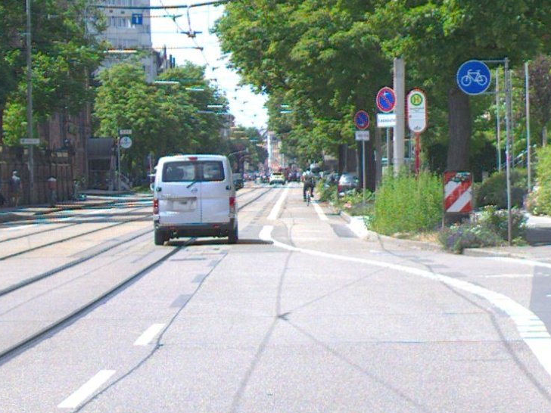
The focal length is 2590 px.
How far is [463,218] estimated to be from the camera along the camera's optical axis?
5262 cm

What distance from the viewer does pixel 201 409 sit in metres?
16.5

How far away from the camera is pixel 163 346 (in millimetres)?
22040

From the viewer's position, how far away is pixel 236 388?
1798cm

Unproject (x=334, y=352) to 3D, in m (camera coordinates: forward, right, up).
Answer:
(21.19, 0.48, -1.19)

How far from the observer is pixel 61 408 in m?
16.5

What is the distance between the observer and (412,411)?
54.2 ft

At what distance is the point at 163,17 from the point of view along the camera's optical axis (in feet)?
251

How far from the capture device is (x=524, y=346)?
2193 centimetres

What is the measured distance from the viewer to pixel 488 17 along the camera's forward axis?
44.8 metres
